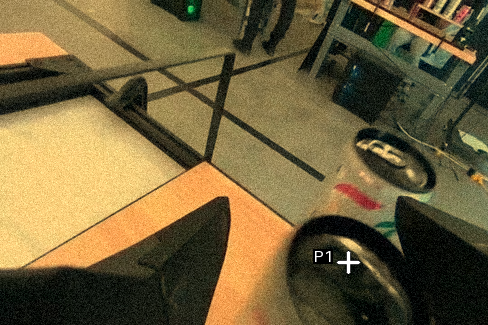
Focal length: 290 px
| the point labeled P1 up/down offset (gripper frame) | 1 inch down |
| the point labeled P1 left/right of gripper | right |
